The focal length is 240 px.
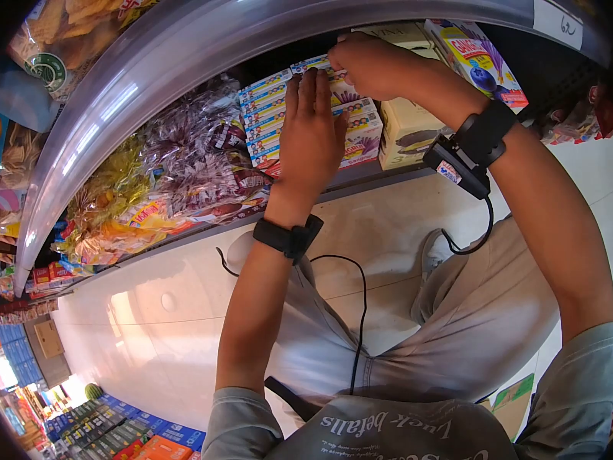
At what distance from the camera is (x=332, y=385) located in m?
0.31

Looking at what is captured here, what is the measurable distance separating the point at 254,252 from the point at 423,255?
49.4 cm

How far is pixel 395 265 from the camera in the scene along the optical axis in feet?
1.98

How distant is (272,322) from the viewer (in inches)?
10.42

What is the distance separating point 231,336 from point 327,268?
43.5 cm

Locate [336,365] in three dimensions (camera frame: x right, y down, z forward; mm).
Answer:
(45, 207, 318)

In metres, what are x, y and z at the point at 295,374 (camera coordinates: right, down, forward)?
(-0.019, 0.232, 0.329)

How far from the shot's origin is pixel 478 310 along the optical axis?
208 millimetres

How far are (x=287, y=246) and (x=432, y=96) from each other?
198mm

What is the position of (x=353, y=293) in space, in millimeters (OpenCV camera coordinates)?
(130, 175, 626)

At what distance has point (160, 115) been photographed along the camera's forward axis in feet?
0.99

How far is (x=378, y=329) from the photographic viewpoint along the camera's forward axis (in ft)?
2.00

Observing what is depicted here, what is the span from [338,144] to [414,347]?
295mm

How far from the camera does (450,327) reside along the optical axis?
0.24 metres

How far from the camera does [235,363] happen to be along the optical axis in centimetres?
23.4

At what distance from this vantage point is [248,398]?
0.662ft

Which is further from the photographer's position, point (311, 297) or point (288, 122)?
point (311, 297)

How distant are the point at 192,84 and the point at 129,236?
51.9cm

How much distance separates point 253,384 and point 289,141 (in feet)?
0.94

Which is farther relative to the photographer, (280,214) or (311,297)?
(311,297)
